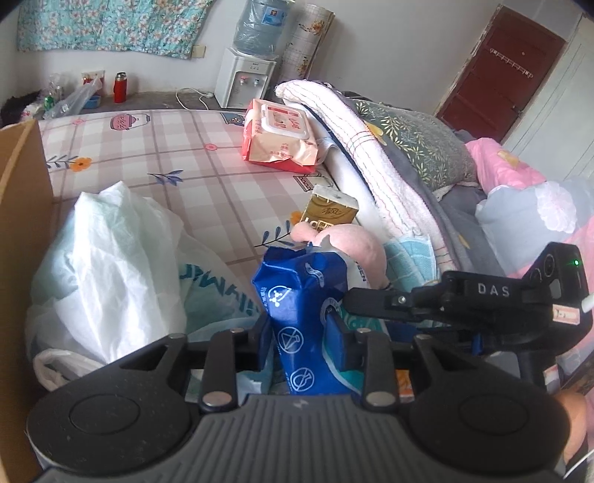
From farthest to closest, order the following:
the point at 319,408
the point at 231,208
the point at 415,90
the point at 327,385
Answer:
the point at 415,90 > the point at 231,208 > the point at 327,385 > the point at 319,408

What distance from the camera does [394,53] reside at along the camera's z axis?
5.519 feet

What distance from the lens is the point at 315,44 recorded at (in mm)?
1361

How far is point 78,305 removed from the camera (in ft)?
0.380

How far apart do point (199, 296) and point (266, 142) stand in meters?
0.281

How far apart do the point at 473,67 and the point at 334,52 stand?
148.8 cm

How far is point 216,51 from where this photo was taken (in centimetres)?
129.7

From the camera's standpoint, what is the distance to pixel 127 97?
4.120 ft

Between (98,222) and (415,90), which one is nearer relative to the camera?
(98,222)

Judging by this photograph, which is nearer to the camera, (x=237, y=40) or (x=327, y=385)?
(x=327, y=385)

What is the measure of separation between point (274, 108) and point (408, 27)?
2039mm

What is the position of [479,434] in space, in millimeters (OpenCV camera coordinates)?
(39, 39, 42)

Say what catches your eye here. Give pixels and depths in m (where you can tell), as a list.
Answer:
- cardboard box (22, 208)
- blue pack (297, 297): 0.135 m
- white towel (356, 141): 0.428 m
- red wipes pack (278, 138): 0.378 m
- crumpled white plastic bag (108, 253): 0.124 m
- gold tissue pack (329, 210): 0.305 m

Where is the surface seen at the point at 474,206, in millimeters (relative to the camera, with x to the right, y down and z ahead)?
(410, -118, 557)

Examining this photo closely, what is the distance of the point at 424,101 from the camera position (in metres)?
2.185

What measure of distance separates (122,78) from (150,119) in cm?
126.9

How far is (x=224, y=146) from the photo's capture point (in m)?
0.408

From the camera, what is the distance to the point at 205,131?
1.385 feet
